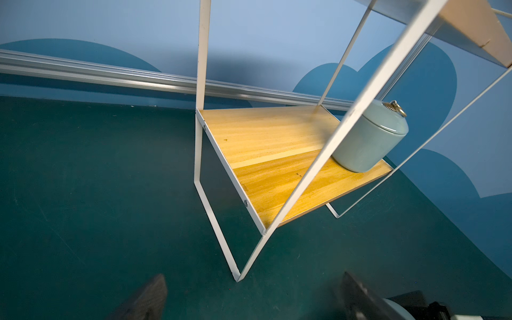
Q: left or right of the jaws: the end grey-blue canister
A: Right.
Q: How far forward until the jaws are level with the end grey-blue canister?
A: Approx. 15.4 cm.
